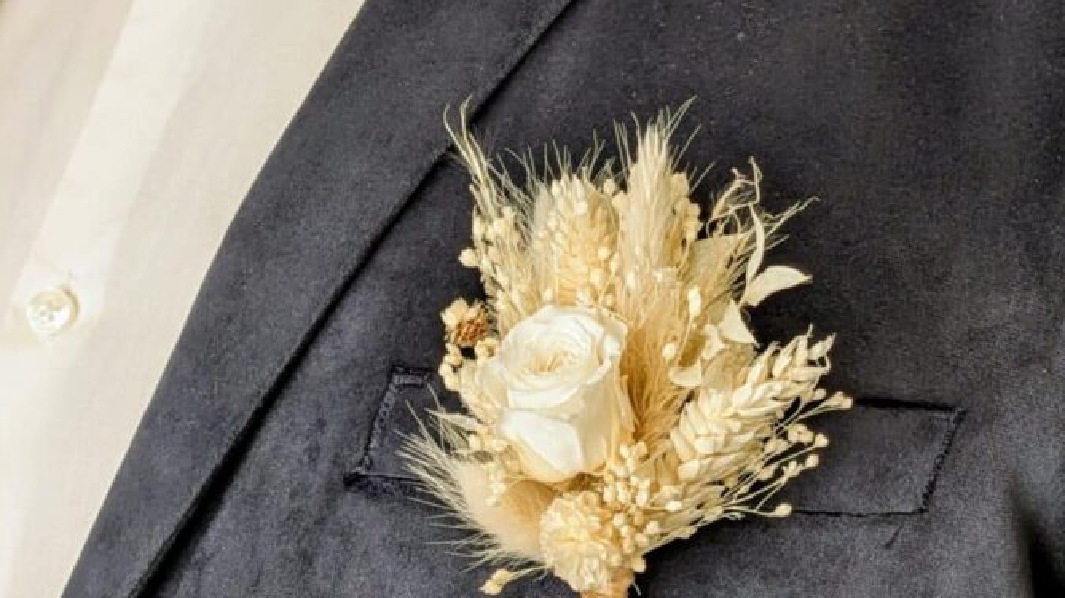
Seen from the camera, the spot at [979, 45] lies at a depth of 603 mm.
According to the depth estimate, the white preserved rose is 541 mm from the camera.
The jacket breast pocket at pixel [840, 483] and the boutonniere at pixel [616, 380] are 65 mm apart.
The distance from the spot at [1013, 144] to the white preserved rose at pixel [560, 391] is 119 mm.
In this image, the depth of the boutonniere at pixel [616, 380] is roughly 546 mm.
